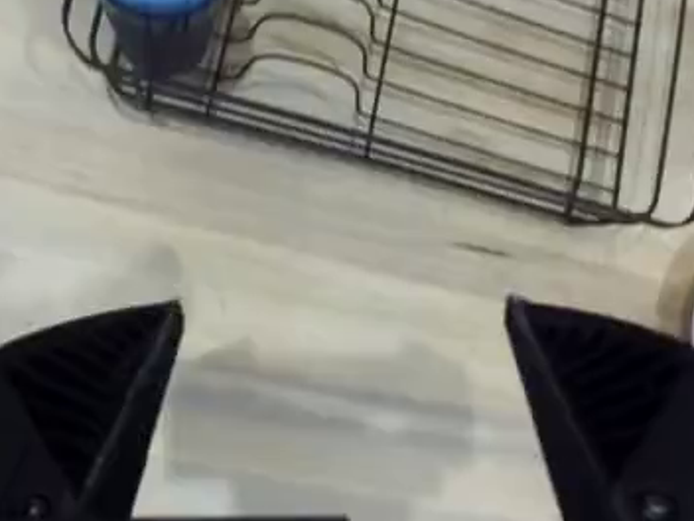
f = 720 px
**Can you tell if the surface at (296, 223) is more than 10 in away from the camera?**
Yep

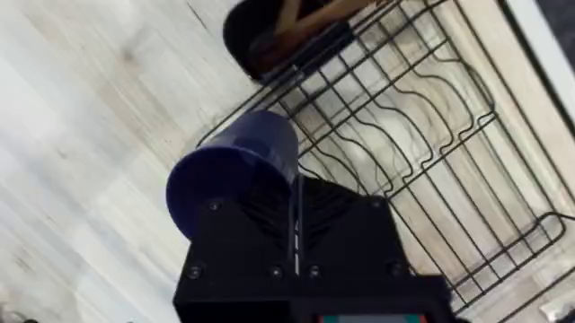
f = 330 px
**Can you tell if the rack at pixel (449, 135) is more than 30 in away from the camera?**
Nope

